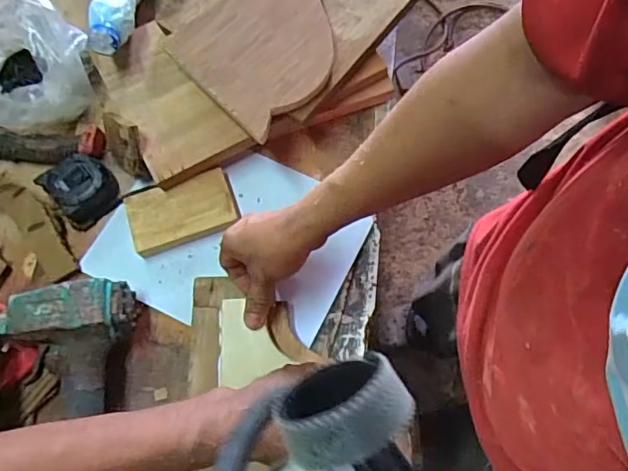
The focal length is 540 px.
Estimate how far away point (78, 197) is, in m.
0.619
